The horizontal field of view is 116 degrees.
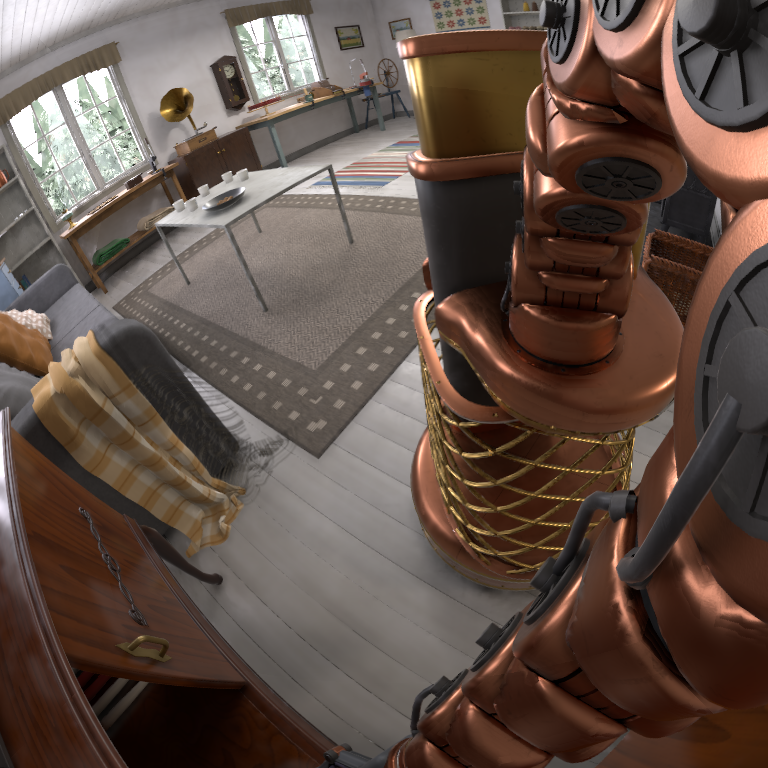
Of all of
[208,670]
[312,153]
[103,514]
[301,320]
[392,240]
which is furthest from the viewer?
[312,153]

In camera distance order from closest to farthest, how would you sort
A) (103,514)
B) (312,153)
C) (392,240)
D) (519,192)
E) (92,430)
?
(519,192) < (103,514) < (92,430) < (392,240) < (312,153)

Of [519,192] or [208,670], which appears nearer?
[519,192]

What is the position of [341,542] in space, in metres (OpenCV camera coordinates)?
(-0.118, 0.441, 0.993)

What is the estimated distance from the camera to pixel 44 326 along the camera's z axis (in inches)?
56.46

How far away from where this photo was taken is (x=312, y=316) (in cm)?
173.0

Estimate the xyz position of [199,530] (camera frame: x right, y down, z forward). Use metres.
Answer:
(-0.595, 0.473, 1.067)

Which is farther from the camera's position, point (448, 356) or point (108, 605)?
point (448, 356)

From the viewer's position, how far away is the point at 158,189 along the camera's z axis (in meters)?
3.249

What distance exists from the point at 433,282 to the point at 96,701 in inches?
40.21

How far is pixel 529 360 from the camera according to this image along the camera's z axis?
1.507 ft

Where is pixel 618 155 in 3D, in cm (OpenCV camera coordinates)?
(12.4, -12.1, 14.9)

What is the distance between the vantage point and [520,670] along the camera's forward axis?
0.124 metres

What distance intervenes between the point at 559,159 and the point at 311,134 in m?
5.606

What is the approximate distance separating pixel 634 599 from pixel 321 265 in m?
2.153

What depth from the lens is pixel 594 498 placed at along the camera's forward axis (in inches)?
4.20

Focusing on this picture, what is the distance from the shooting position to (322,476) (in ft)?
3.781

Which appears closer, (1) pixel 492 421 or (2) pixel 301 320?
(1) pixel 492 421

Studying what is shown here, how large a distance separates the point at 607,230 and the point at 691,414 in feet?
0.825

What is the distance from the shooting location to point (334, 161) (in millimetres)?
3840

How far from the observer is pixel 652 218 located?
6.053ft

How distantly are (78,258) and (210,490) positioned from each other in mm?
3492

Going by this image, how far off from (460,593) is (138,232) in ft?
13.401
